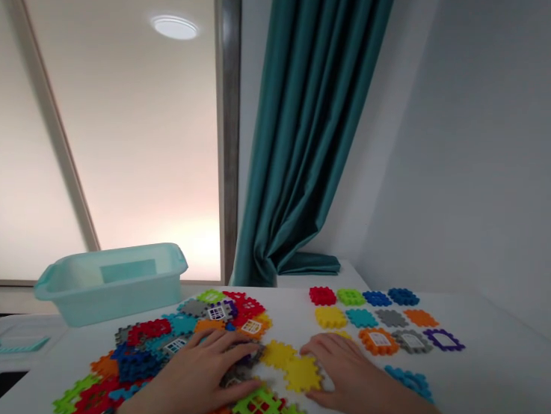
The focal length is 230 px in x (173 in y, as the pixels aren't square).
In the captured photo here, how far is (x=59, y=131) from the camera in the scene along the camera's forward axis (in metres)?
0.990

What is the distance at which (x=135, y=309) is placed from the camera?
443 millimetres

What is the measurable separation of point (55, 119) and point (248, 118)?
0.814 m

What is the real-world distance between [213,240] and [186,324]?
98.3cm

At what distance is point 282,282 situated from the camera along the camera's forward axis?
104.8 cm

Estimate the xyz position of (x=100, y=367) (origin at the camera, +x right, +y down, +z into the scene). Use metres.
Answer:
(-0.268, 0.325, 0.325)

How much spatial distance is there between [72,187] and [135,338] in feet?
3.855

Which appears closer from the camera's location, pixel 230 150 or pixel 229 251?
pixel 230 150

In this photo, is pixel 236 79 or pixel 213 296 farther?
pixel 236 79

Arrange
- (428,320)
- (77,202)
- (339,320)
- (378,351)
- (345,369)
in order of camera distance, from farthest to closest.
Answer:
(77,202), (428,320), (339,320), (378,351), (345,369)

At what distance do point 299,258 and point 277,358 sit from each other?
788mm

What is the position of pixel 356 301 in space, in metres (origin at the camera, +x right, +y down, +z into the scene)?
(0.184, 0.288, 0.526)

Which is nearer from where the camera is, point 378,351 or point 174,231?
point 378,351

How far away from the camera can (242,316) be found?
458 mm

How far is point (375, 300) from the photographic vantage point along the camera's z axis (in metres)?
0.548

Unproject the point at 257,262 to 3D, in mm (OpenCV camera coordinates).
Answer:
(-91, 376, 1161)

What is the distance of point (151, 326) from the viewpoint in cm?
41.2

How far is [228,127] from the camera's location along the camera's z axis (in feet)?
3.211

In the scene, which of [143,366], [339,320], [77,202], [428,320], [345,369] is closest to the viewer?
[345,369]

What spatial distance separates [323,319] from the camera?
454 mm

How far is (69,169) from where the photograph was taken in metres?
1.093

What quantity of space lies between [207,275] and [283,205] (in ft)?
2.892

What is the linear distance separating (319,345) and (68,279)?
1.772ft
